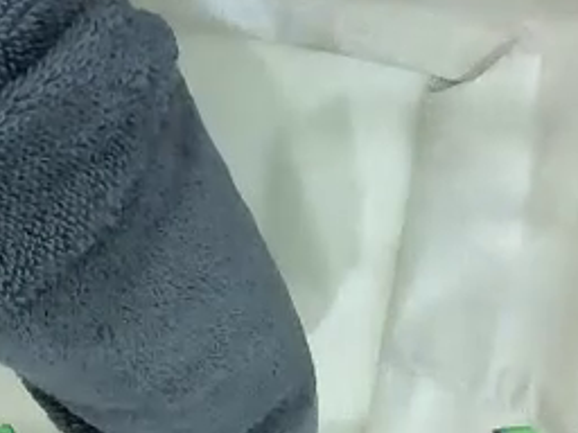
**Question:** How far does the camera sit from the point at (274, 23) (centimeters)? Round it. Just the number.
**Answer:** 27

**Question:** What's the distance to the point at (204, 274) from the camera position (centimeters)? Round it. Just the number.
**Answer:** 18

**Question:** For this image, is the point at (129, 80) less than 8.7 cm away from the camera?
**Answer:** Nope.

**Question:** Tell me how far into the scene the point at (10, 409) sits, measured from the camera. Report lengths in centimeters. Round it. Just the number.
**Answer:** 29

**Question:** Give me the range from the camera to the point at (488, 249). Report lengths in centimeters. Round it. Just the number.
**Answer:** 29

